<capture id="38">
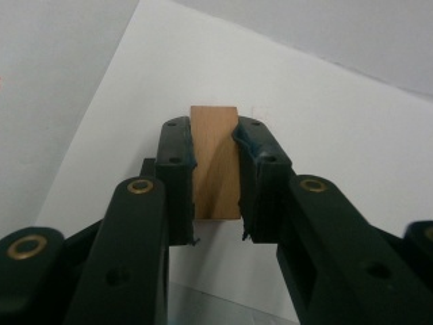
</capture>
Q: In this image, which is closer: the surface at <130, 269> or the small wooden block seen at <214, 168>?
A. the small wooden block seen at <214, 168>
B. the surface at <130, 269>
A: B
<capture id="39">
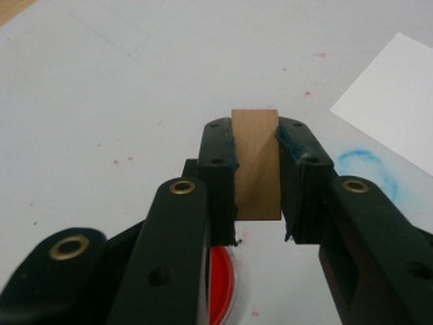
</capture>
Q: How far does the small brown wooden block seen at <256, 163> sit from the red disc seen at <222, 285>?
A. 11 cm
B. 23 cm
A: A
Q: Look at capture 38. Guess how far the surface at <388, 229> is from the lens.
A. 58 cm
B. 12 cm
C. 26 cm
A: B
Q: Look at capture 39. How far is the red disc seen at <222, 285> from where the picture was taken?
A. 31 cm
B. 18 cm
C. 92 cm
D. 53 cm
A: B
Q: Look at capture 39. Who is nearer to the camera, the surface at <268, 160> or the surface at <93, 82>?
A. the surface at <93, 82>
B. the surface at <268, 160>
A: B
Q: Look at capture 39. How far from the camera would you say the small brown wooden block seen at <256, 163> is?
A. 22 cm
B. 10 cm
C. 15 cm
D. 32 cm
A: B
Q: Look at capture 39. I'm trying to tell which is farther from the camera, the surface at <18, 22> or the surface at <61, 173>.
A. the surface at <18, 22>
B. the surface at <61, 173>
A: A
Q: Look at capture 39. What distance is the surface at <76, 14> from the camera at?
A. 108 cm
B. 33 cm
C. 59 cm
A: B
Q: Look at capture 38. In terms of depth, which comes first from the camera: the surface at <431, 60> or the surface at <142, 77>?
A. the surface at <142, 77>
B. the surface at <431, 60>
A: A
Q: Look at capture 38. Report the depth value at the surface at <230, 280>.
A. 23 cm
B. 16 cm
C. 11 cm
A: C
